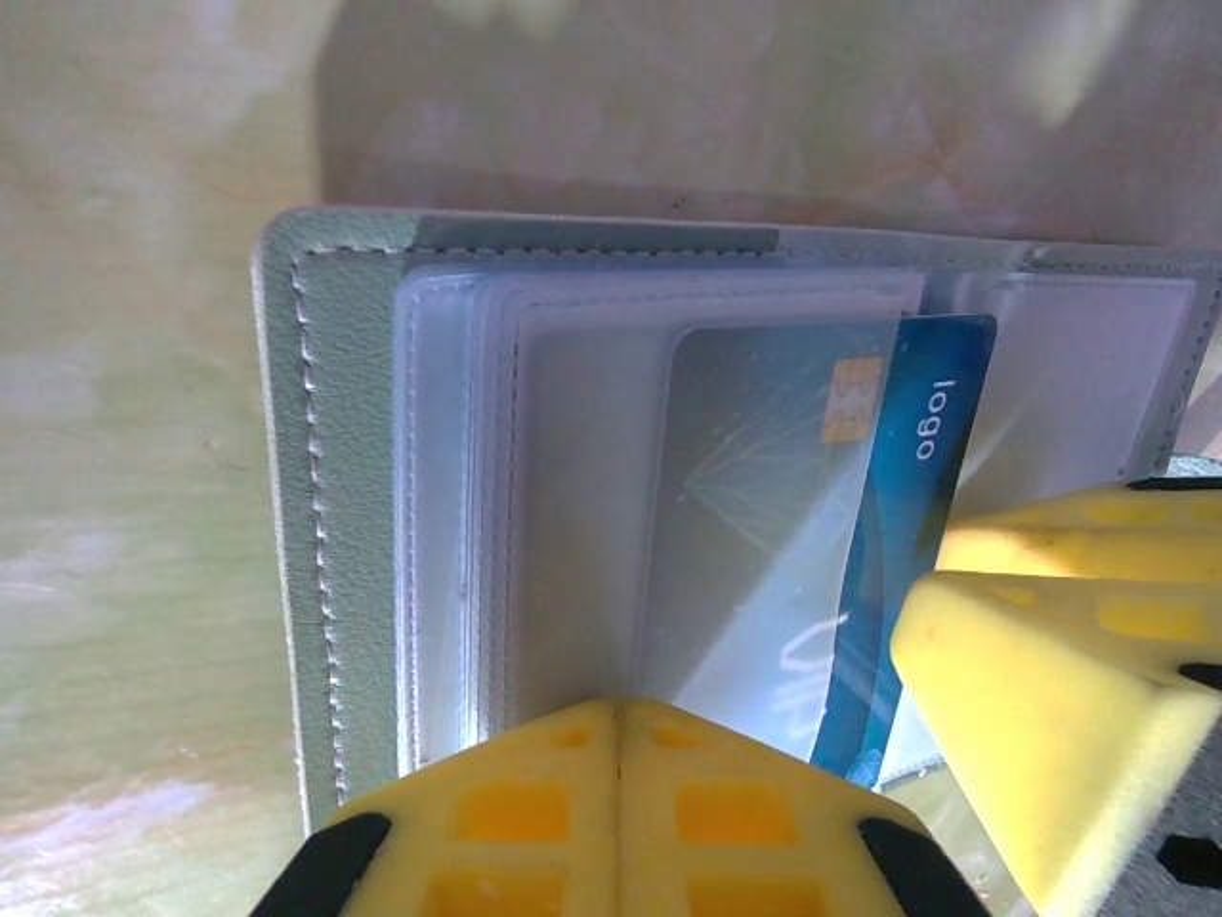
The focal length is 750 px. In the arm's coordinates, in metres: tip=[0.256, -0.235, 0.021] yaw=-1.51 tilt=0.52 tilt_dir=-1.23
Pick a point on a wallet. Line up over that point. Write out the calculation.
Wallet: at (478, 373)
Spot straight below the gripper: (619, 692)
Error right in the picture ≈ -0.015 m
Error up in the picture ≈ 0.044 m
Picture right, in the arm's axes = (cos(yaw), sin(yaw)) = (cos(-1.51), sin(-1.51)) = (0.061, -0.998)
Picture up, in the arm's axes = (-sin(yaw), cos(yaw)) = (0.998, 0.061)
Move = error right * picture right + error up * picture up = -0.015 * (0.061, -0.998) + 0.044 * (0.998, 0.061) = (0.043, 0.018) m
Target = tip + move = (0.256, -0.235) + (0.043, 0.018) = (0.299, -0.217) m
Length of the move = sqrt(0.043^2 + 0.018^2) = 0.047 m
Lined up before the move (within 0.02 m)? 0.047 >= 0.02, so no
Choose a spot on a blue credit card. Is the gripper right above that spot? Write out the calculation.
Blue credit card: at (940, 362)
Spot straight below the gripper: (619, 692)
Error right in the picture ≈ 0.047 m
Error up in the picture ≈ 0.038 m
Picture right, in the arm's axes = (cos(yaw), sin(yaw)) = (cos(-1.51), sin(-1.51)) = (0.061, -0.998)
Picture up, in the arm's axes = (-sin(yaw), cos(yaw)) = (0.998, 0.061)
Move = error right * picture right + error up * picture up = 0.047 * (0.061, -0.998) + 0.038 * (0.998, 0.061) = (0.041, -0.045) m
Target = tip + move = (0.256, -0.235) + (0.041, -0.045) = (0.297, -0.280) m
Length of the move = sqrt(0.041^2 + (-0.045)^2) = 0.061 m
Lined up (within 0.02 m)? 0.061 >= 0.02, so no
